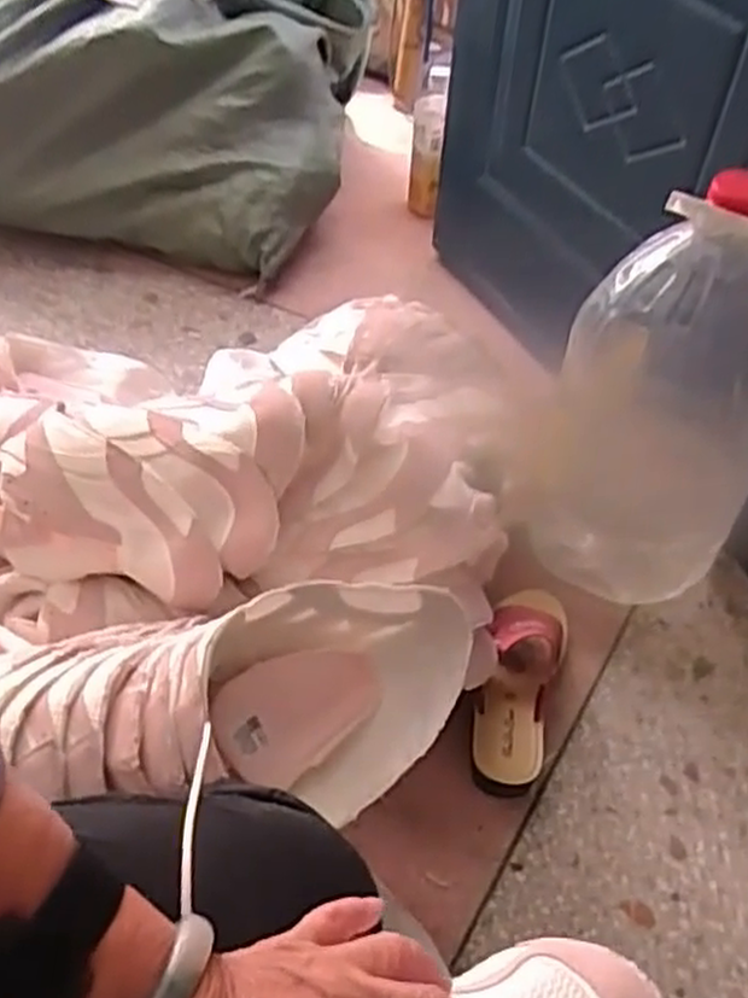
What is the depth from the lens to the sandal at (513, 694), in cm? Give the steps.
Edges: (536, 590), (496, 796)
True size across the line of sight ≈ 19.8 cm
Size in the image = √((536 - 496)² + (796 - 590)²) = 210 px
Focal length ≈ 900 px
Depth = focal length · true size / size in the image = 900 · 19.8 / 210 = 84.9 cm
